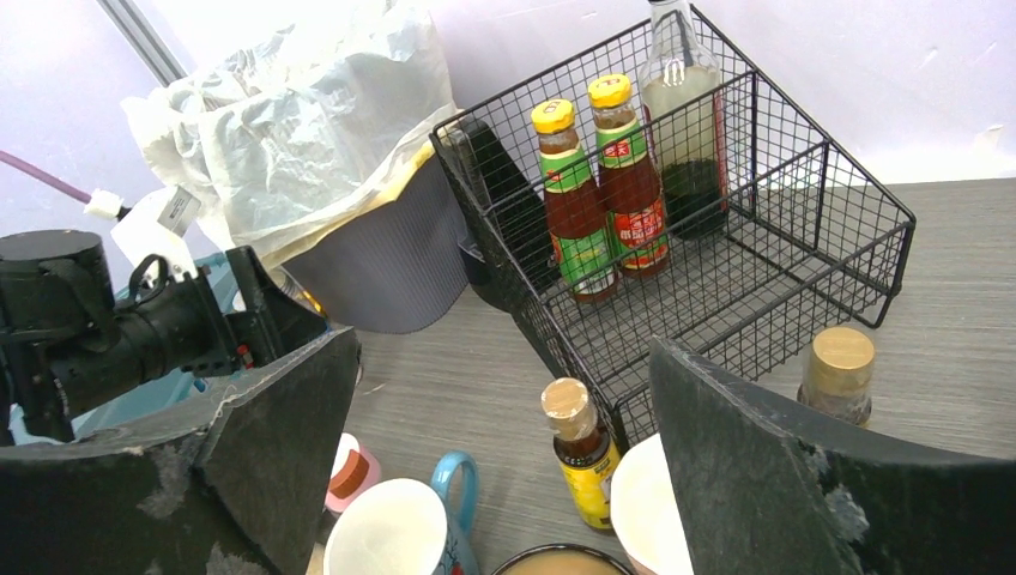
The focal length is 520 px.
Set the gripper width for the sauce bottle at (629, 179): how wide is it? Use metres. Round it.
0.05 m
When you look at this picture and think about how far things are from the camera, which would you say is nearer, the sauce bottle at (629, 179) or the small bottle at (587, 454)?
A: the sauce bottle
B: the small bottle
B: the small bottle
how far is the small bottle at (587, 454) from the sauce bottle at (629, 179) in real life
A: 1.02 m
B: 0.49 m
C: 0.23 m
C: 0.23 m
